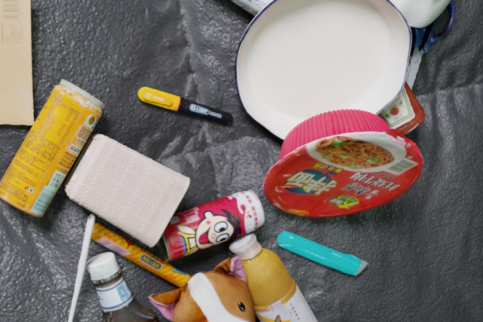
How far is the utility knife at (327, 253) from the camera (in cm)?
84.5
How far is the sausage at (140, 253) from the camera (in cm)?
74.6
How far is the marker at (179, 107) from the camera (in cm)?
73.0
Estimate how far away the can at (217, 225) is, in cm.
75.1
